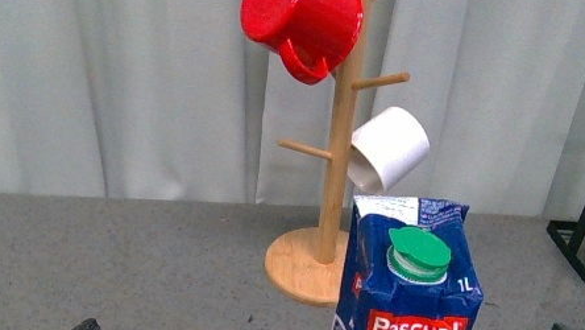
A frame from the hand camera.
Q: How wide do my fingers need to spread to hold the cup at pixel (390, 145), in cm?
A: Roughly 8.4 cm
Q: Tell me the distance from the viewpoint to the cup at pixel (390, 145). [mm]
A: Roughly 504 mm
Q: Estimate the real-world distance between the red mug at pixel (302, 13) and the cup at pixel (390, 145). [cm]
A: Roughly 17.2 cm
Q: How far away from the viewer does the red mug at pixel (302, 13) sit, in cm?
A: Roughly 37.8 cm
